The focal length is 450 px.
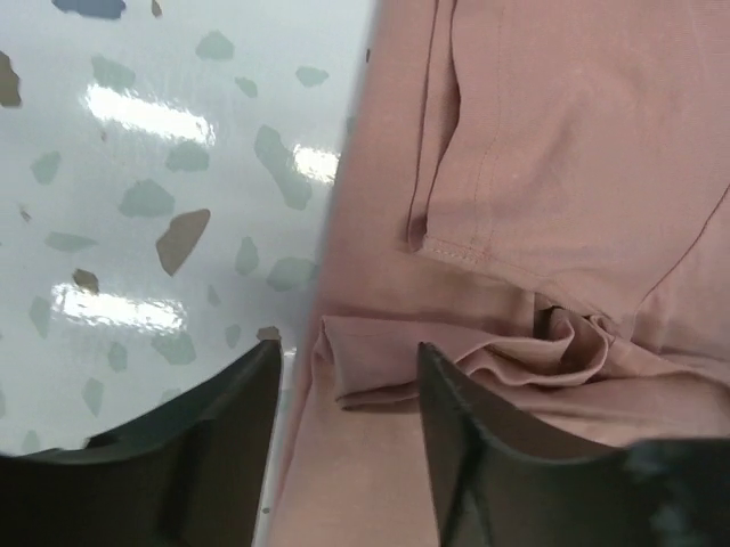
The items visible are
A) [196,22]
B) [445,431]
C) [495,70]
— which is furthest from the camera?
[495,70]

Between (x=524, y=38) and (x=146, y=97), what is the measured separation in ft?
0.468

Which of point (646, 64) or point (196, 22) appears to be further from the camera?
point (646, 64)

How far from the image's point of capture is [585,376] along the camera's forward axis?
0.186 meters

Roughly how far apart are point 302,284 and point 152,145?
0.238 ft

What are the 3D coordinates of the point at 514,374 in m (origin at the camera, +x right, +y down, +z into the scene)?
(0.057, 0.039, 0.177)

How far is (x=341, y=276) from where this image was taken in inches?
7.03

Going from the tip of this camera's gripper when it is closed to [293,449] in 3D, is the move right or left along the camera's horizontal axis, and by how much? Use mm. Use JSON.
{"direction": "left", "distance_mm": 24}

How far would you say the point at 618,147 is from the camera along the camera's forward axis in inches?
7.68

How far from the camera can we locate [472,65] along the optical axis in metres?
0.172

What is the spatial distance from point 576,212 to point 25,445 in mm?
235

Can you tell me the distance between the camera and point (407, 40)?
0.539 feet

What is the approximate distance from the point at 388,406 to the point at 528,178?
0.357 ft

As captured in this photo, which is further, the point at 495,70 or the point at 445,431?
the point at 495,70

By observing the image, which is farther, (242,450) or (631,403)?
(631,403)

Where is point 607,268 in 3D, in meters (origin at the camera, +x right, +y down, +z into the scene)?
(0.103, -0.004, 0.194)

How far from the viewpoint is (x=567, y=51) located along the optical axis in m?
0.180

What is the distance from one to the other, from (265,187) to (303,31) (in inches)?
2.22

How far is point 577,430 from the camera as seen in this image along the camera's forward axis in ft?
0.607

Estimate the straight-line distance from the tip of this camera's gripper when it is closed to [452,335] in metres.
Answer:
0.046

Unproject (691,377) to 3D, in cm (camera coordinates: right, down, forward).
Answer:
(15.2, 4.8, 20.9)

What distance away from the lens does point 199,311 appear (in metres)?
0.169

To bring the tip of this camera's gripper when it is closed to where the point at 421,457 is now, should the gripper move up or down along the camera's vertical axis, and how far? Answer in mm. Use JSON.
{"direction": "down", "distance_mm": 49}

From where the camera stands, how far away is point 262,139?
16.0 cm

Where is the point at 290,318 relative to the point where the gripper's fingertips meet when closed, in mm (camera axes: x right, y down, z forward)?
(-25, -8, 30)

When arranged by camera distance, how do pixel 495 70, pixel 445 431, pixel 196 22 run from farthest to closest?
pixel 495 70
pixel 196 22
pixel 445 431

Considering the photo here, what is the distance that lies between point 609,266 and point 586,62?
0.087 m
